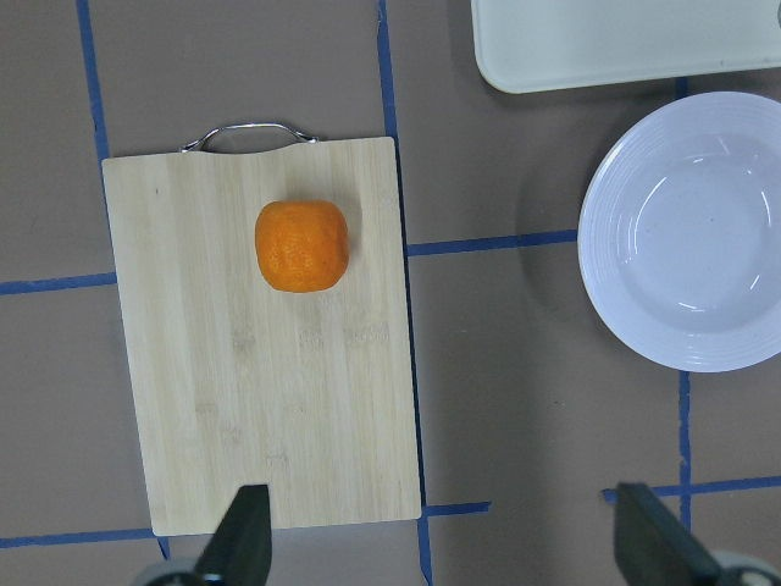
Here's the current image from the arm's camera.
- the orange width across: 6.7 centimetres.
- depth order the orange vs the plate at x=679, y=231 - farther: The plate.
